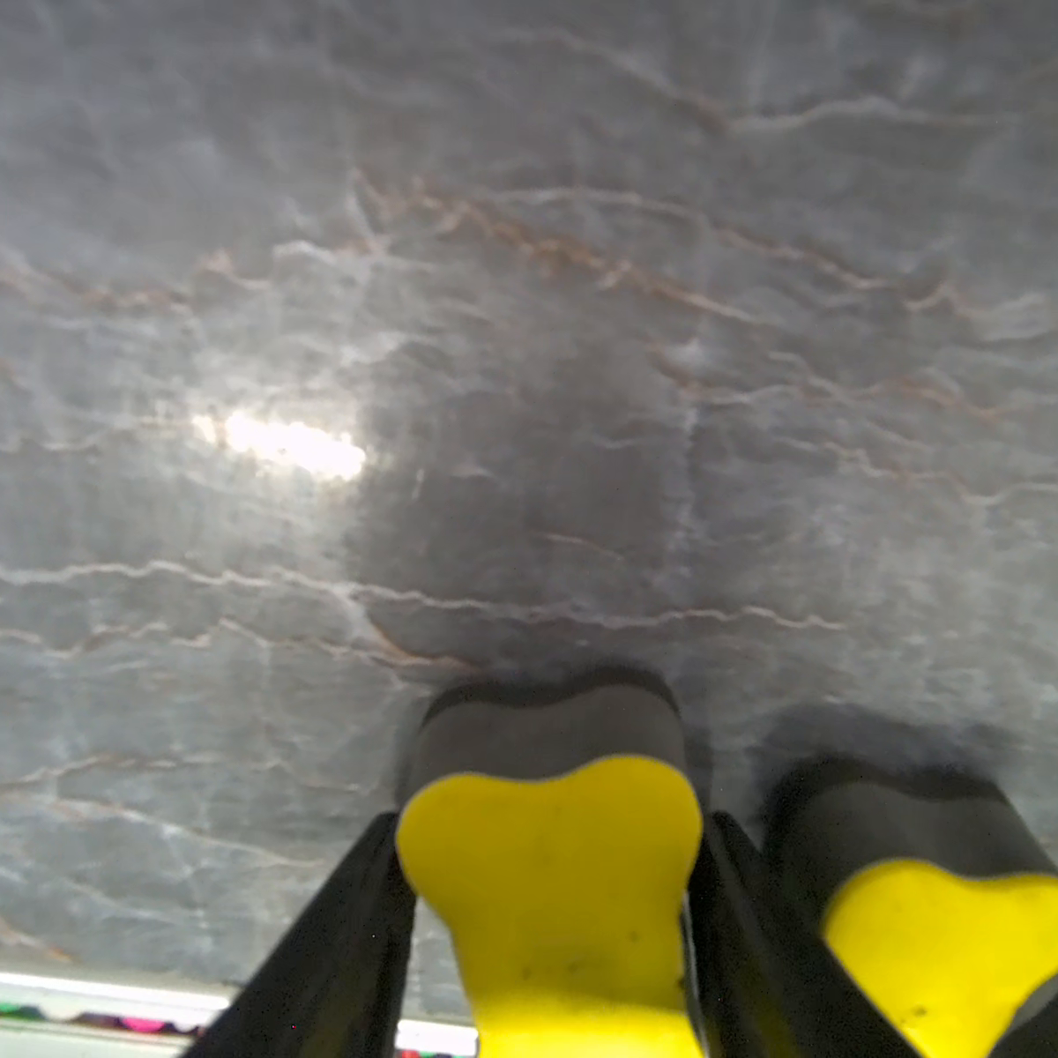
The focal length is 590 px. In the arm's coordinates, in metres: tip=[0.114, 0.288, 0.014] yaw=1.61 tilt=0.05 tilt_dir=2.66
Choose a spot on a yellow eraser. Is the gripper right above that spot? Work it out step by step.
Yellow eraser: pixel (557, 926)
Going straight down, the gripper lands at: (549, 853)
Error right in the picture: about 0.001 m
Error up in the picture: about 0.008 m (measured parallel to the ground, though from here the point appears below the landing spot)
Picture right, in the arm's axes = (cos(yaw), sin(yaw)) = (cos(1.61), sin(1.61)) = (-0.039, 0.999)
Picture up, in the arm's axes = (-sin(yaw), cos(yaw)) = (-0.999, -0.039)
Move = error right * picture right + error up * picture up = 0.001 * (-0.039, 0.999) + 0.008 * (-0.999, -0.039) = (-0.008, 0.001) m
New position = tip + move = (0.114, 0.288) + (-0.008, 0.001) = (0.106, 0.289) m
Length of the move = sqrt((-0.008)^2 + 0.001^2) = 0.008 m
Lined up (within 0.02 m)? 0.008 < 0.02, so yes
